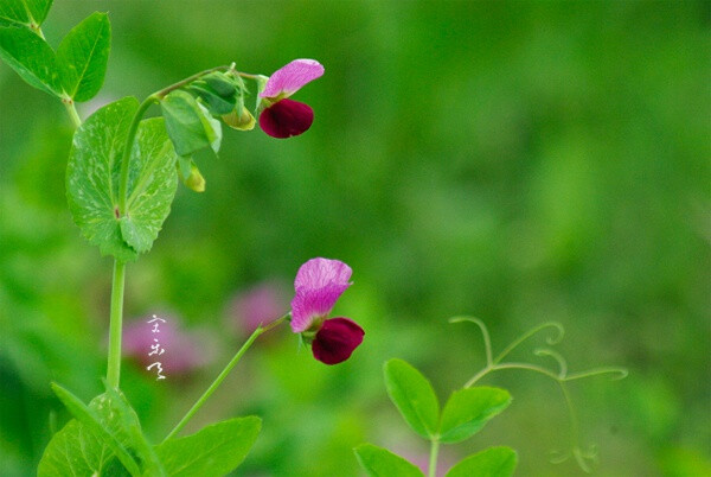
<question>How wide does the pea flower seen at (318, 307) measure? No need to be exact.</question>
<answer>The pea flower seen at (318, 307): about 19 millimetres.</answer>
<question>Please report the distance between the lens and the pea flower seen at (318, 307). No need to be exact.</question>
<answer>That's 548 millimetres.</answer>
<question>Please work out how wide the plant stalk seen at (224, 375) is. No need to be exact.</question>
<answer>The plant stalk seen at (224, 375): about 2 millimetres.</answer>
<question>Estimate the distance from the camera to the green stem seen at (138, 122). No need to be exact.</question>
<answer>Close to 511 millimetres.</answer>
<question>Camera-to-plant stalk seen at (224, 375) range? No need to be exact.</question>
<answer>516 millimetres, roughly.</answer>
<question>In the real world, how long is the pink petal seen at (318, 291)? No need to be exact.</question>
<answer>25 millimetres, roughly.</answer>
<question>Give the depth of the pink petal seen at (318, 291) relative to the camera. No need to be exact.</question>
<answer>Depth: 542 millimetres.</answer>
